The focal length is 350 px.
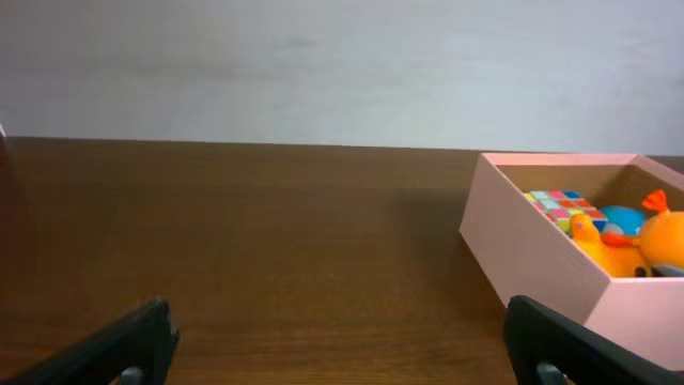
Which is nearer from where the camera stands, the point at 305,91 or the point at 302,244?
the point at 302,244

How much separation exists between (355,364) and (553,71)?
574mm

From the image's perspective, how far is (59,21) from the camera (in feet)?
1.71

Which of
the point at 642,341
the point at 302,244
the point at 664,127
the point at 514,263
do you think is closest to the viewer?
the point at 642,341

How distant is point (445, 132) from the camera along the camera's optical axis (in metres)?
0.63

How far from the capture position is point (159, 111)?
59.2cm

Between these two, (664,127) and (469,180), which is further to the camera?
(664,127)

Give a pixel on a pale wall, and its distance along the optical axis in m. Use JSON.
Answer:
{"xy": [320, 64], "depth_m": 0.563}

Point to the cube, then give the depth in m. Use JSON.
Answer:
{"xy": [554, 204], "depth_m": 0.368}

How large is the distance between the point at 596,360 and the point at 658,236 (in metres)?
0.29

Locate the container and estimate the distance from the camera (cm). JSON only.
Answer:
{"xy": [529, 251], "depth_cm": 28.5}

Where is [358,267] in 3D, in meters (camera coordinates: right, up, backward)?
(0.017, -0.077, -0.359)

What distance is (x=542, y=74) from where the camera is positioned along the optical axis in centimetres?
58.0

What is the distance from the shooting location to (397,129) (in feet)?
2.04

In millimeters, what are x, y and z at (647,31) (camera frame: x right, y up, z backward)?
(488, 260, -551)

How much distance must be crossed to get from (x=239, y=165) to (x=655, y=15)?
0.69 meters

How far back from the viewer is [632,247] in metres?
0.29

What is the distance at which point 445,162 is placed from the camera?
23.08 inches

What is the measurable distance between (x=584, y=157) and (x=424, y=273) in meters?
0.22

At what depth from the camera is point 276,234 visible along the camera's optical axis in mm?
399
